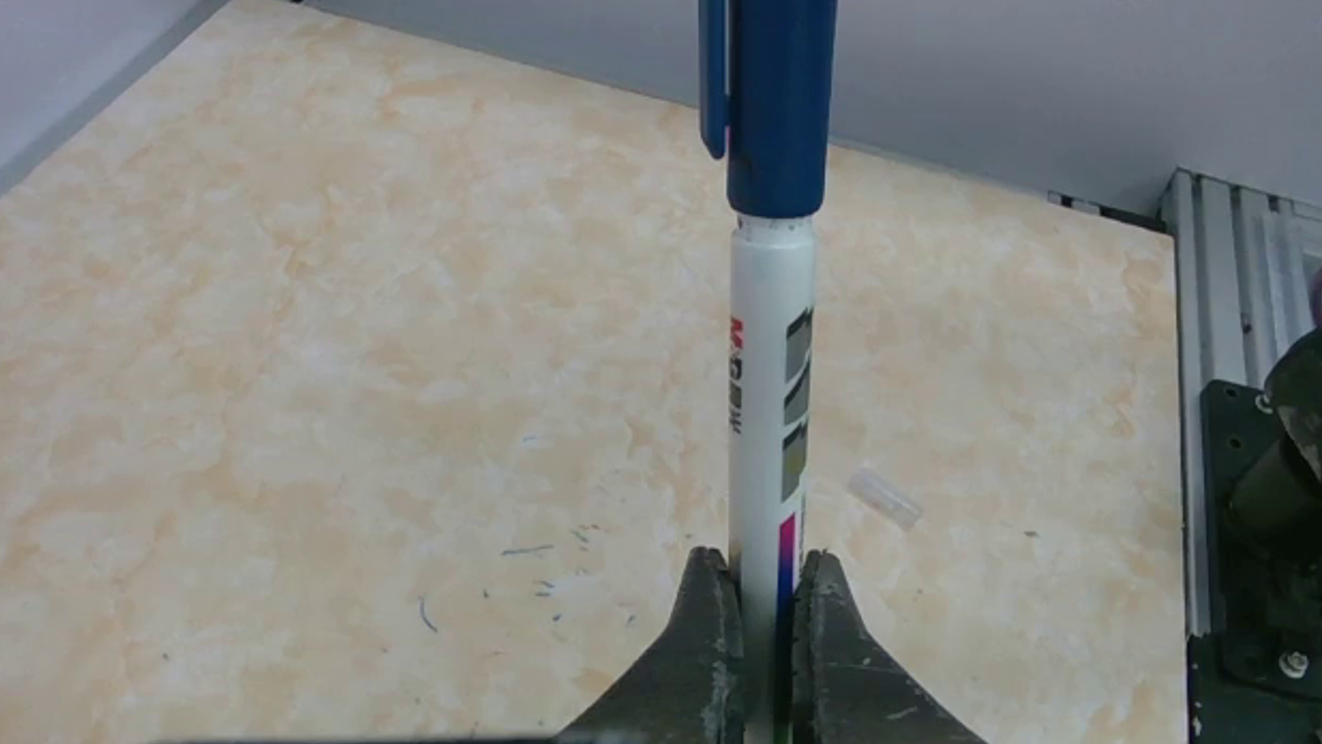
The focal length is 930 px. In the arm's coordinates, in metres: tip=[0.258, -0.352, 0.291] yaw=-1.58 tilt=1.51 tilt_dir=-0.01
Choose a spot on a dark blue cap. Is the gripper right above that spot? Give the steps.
Dark blue cap: at (763, 93)
Spot straight below the gripper: (775, 577)
Offset right in the image ≈ -0.007 m
Offset up in the image ≈ 0.011 m
Image right, in the arm's axes = (cos(yaw), sin(yaw)) = (cos(-1.58), sin(-1.58)) = (-0.009, -1.000)
Image up, in the arm's axes = (-sin(yaw), cos(yaw)) = (1.000, -0.009)
Move = offset right * image right + offset up * image up = -0.007 * (-0.009, -1.000) + 0.011 * (1.000, -0.009) = (0.011, 0.007) m
Target = tip + move = (0.258, -0.352) + (0.011, 0.007) = (0.269, -0.345) m
Length of the move = sqrt(0.011^2 + 0.007^2) = 0.013 m
Lined up (within 0.02 m)? 0.013 < 0.02, so yes
